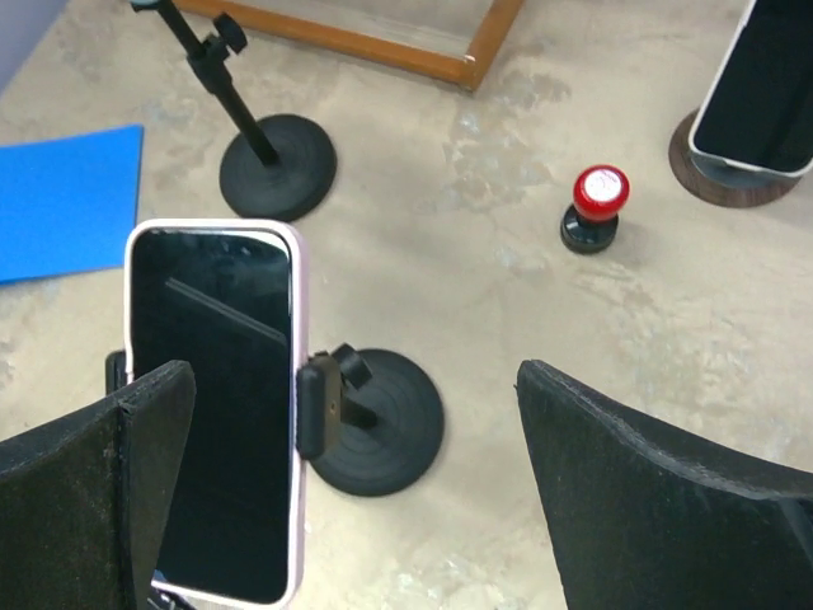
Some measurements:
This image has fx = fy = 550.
Question: Which side of the image centre has room free of the red-topped knob, left or right?
Answer: left

Question: Suppose the phone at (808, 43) gets nudged to the left in the picture; would it end up more centred?
Answer: yes

Question: If you walked around to the far side and faced the camera, would the phone be on your right or left relative to the red-topped knob?
Answer: left

